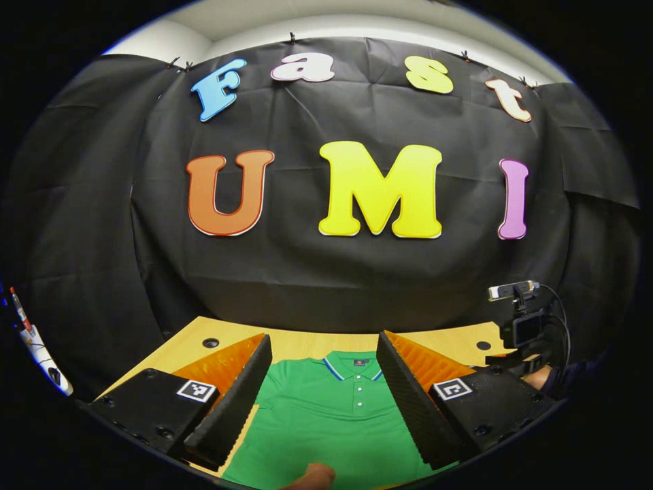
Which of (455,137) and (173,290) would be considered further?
(173,290)

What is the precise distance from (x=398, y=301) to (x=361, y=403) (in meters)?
0.345

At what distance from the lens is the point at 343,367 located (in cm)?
45.7

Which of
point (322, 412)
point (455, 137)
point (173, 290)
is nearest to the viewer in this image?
point (322, 412)

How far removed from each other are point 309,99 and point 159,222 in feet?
2.197

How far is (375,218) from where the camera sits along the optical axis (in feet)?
1.856

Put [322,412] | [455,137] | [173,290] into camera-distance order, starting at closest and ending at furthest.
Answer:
1. [322,412]
2. [455,137]
3. [173,290]

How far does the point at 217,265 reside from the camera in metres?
0.607

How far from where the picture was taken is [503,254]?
0.511 meters

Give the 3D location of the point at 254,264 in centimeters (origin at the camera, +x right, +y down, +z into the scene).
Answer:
(-20.7, 6.3, 60.2)

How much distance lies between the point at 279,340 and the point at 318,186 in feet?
1.676

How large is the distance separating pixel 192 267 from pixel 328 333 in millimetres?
498

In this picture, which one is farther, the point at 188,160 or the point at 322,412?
the point at 188,160

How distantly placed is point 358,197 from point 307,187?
144mm

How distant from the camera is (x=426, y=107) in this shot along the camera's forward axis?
1.710 ft

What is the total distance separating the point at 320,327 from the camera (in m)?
0.620

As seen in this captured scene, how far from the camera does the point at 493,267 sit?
1.730ft

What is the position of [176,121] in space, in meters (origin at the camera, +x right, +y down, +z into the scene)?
(-0.552, -0.520, 0.528)

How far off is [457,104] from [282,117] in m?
0.598

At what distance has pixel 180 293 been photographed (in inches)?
25.59

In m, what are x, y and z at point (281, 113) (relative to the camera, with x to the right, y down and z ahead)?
(-0.141, -0.473, 0.560)

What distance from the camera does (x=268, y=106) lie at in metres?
0.556

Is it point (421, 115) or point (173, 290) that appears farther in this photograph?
point (173, 290)
